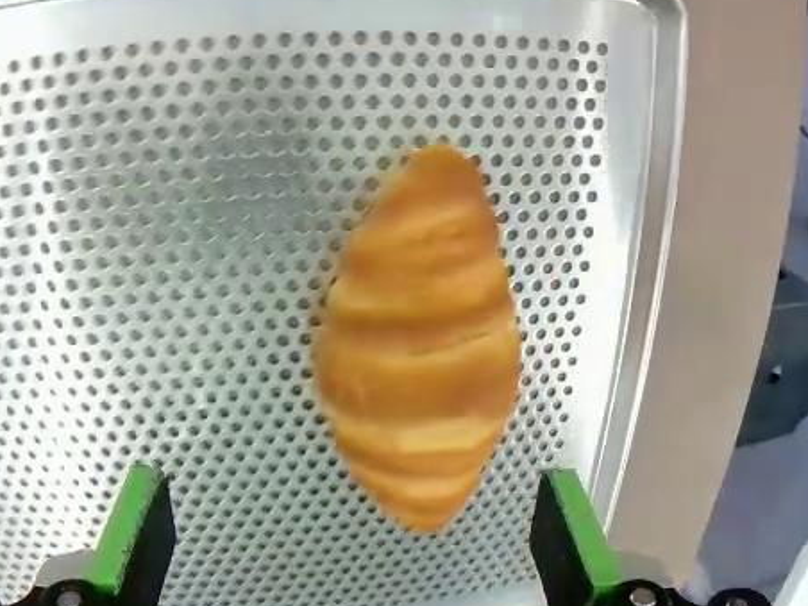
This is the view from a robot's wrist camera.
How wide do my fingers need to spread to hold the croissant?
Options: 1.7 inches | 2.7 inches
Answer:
2.7 inches
